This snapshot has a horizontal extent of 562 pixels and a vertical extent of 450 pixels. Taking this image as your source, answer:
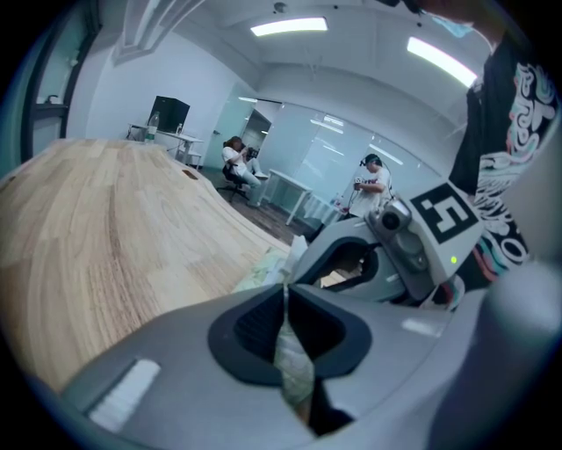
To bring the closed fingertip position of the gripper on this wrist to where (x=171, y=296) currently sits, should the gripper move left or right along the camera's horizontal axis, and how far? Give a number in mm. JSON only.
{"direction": "left", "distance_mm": 143}

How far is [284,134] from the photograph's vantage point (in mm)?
2896

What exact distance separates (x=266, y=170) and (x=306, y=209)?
1.70m

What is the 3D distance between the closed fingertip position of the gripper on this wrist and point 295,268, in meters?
0.02

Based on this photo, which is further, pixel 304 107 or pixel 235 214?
pixel 304 107

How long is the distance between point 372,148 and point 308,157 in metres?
1.37

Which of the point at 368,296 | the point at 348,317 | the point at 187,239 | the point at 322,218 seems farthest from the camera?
the point at 322,218

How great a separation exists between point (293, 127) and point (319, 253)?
11.393 ft

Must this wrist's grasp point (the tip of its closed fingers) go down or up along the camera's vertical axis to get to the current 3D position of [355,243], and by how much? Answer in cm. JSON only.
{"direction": "up", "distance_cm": 2.9}

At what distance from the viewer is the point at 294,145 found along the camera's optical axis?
284.7cm

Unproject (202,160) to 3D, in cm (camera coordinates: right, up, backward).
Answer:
(-204.7, 150.4, -289.1)

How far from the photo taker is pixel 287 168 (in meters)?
2.98

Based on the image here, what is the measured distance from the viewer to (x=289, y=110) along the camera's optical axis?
9.022 ft

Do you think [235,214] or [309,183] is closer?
[235,214]

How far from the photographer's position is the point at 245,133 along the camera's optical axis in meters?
3.43

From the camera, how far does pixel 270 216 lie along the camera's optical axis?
2.48 meters

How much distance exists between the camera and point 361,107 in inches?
82.44

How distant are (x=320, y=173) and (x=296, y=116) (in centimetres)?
158.2

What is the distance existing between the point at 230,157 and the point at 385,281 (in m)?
2.43

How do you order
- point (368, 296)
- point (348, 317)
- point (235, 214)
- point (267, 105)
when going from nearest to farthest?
1. point (348, 317)
2. point (368, 296)
3. point (235, 214)
4. point (267, 105)

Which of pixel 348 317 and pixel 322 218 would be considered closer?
pixel 348 317

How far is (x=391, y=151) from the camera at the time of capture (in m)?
2.06

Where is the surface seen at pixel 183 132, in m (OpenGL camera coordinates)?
(-2.128, 1.877, -2.136)

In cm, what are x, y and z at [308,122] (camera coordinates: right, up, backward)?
(58.6, 224.2, -263.0)

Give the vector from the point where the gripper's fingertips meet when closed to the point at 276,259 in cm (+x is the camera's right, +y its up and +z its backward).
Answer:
(-1.7, 0.1, -5.7)

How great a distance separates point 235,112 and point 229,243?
4.05 m

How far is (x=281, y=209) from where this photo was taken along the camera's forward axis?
3122mm
